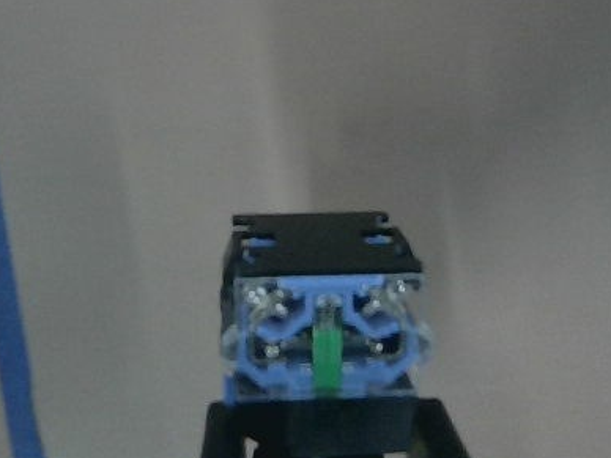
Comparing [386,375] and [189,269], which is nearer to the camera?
[386,375]

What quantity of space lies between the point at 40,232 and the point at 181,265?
0.043 meters

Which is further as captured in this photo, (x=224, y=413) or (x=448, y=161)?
(x=448, y=161)

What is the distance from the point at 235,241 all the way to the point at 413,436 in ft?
0.171

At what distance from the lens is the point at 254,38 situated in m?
0.207

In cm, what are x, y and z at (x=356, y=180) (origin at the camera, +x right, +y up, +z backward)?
(1.5, 1.4, -21.6)

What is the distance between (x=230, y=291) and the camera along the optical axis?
137 mm

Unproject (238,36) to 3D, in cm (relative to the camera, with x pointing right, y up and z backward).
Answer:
(-1.9, 5.5, -20.7)

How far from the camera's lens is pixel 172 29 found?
0.205 metres

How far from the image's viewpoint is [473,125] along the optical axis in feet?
0.705

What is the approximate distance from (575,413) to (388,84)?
116 mm

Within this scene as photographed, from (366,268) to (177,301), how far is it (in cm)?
9.8

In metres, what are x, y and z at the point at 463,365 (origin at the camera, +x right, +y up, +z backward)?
(0.048, -0.041, -0.227)

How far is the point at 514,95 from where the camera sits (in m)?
0.214

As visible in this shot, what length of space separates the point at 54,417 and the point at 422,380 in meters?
0.113

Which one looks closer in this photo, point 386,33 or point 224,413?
point 224,413

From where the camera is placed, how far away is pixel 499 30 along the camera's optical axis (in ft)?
0.692

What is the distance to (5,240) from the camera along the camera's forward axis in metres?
0.213

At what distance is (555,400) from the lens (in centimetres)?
23.1

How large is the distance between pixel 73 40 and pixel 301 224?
0.098 m

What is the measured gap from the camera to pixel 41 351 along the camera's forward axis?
0.219 m
